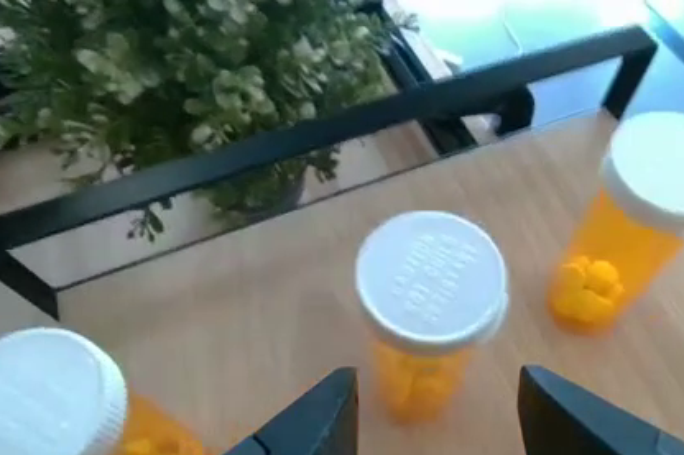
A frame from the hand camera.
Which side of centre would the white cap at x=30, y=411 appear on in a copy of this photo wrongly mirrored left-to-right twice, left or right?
left
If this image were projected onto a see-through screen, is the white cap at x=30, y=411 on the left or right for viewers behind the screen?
right
